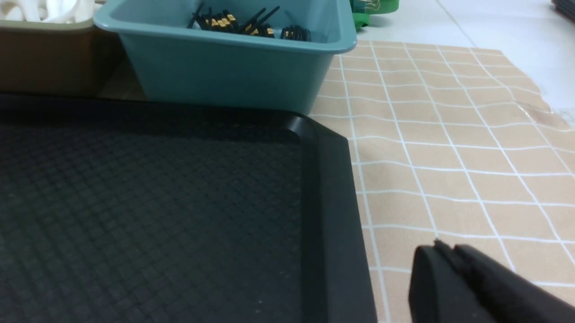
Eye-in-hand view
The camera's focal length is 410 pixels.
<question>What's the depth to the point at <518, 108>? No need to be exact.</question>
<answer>46 cm</answer>
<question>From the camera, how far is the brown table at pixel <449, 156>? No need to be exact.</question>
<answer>40 cm</answer>
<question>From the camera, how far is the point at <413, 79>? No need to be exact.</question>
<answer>51 cm</answer>
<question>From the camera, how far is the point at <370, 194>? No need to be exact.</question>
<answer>35 cm</answer>
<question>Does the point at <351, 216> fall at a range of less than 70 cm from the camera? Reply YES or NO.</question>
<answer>YES</answer>
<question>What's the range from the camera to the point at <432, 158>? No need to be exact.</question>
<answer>39 cm</answer>
